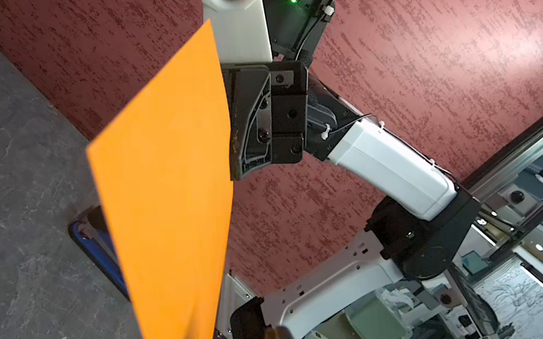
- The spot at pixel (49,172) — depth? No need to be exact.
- 58 cm
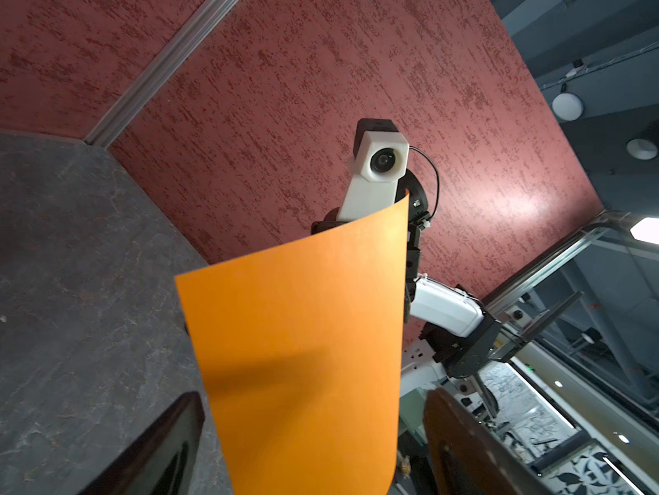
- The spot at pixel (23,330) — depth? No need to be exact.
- 30 cm
